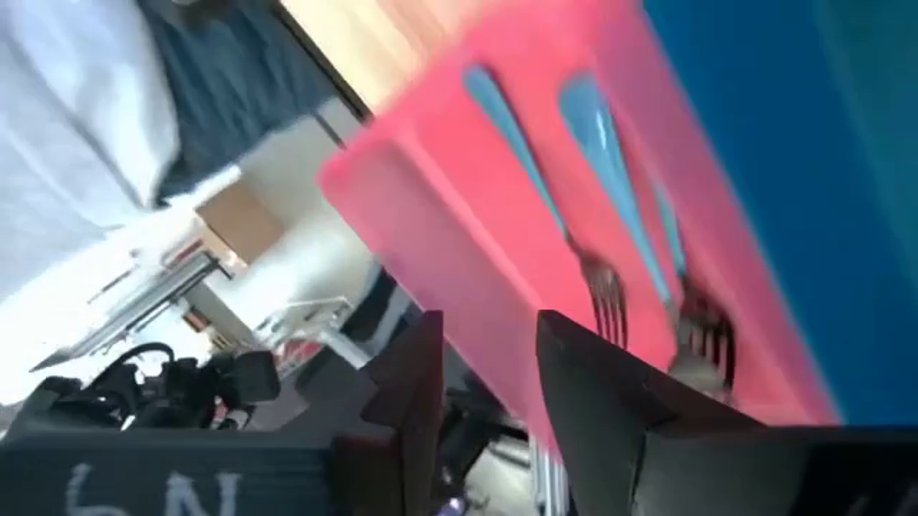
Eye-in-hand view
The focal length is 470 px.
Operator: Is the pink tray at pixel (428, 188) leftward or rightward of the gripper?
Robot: The pink tray at pixel (428, 188) is positioned to the gripper's left.
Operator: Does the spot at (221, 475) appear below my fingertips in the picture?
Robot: Yes.
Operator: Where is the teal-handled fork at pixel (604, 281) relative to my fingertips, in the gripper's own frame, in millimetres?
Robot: Using the gripper's own axes, the move from the fingertips to the teal-handled fork at pixel (604, 281) is 72 millimetres right, 50 millimetres down and 147 millimetres forward.
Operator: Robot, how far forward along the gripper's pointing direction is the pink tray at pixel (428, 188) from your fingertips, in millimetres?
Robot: For the fingertips to be even with the pink tray at pixel (428, 188), the arm must advance 203 millimetres.
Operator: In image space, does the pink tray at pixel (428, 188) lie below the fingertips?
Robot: No.
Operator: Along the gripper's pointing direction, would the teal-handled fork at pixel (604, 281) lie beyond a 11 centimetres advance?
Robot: Yes
